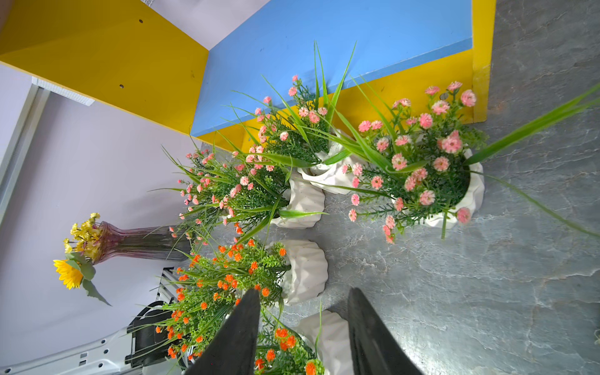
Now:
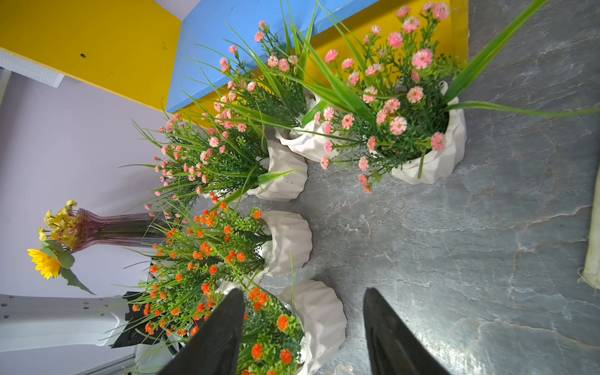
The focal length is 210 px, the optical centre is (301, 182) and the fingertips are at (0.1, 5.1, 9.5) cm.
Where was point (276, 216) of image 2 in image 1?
[295, 247]
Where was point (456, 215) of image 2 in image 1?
[473, 263]
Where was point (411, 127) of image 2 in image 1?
[437, 193]
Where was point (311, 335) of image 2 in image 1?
[329, 372]
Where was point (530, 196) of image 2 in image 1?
[547, 252]
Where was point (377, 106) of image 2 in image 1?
[405, 170]
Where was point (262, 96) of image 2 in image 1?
[292, 142]
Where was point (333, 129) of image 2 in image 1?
[361, 183]
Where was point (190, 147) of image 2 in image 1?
[218, 180]
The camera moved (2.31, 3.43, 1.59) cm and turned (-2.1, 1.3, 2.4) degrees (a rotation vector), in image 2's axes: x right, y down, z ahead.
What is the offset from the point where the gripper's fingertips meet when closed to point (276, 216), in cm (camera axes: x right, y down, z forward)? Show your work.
Match in image 1: (295, 247)
Lens distortion: small, but non-square pixels can throw off triangulation
Estimated depth ≈ 30.5 cm
Right of the camera ≈ -3.6 cm
Down from the camera ≈ 4.6 cm
Offset = (right, down, depth) - fingertips = (-3.6, 4.6, 30.5) - (0.1, 5.1, 9.5) = (-3.7, -0.5, 21.0) cm
Would the fingertips close on that exact spot? no
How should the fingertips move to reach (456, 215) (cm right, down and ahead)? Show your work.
Match in image 1: (473, 263)
Lens distortion: small, but non-square pixels can throw off triangulation
Estimated depth ≈ 22.7 cm
Right of the camera ≈ 16.7 cm
Down from the camera ≈ 3.4 cm
Offset = (right, down, depth) - fingertips = (16.7, 3.4, 22.7) - (0.1, 5.1, 9.5) = (16.6, -1.7, 13.2) cm
Would the fingertips close on that exact spot? no
